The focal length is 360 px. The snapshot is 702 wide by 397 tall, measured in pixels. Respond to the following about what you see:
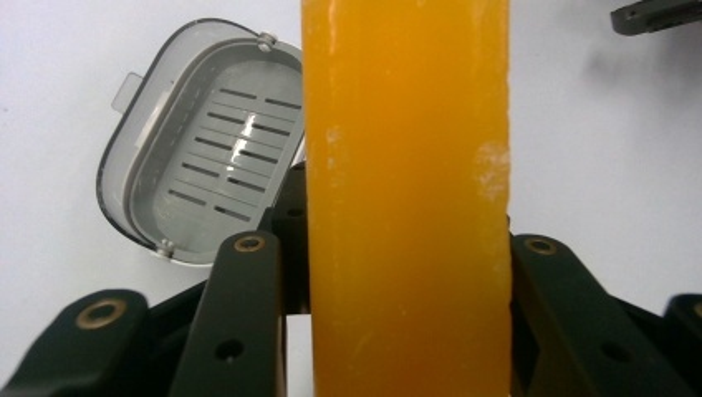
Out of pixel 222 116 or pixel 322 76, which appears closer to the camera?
pixel 322 76

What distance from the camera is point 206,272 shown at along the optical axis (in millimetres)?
216

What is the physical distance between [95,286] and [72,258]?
0.074 feet

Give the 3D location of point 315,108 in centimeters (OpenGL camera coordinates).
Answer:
(-0.7, 1.7, -6.9)

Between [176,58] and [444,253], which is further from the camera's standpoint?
[176,58]

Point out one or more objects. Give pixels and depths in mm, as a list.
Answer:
- orange bar (404, 199): 68 mm
- soap box (206, 141): 197 mm

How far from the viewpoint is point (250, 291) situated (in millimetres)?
64

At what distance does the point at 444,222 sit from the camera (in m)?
0.07

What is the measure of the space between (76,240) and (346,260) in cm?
22.1

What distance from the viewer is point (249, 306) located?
0.06 meters

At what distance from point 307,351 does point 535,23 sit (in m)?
0.28

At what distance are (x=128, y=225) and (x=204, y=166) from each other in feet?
0.15

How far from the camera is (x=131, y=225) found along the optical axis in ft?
0.57

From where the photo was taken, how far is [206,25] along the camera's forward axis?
186 mm

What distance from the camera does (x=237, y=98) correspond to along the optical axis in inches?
7.88

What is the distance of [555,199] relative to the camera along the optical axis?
237 millimetres

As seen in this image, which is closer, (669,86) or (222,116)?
(222,116)

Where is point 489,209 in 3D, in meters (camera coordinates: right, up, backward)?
(0.027, -0.002, -0.069)
